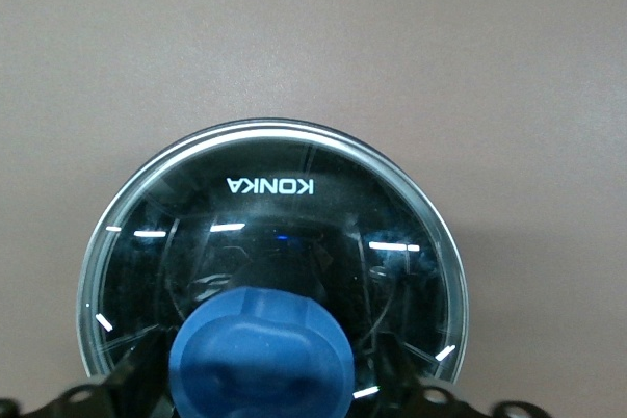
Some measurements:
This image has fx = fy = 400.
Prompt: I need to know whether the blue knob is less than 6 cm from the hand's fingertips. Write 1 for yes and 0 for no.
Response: 1

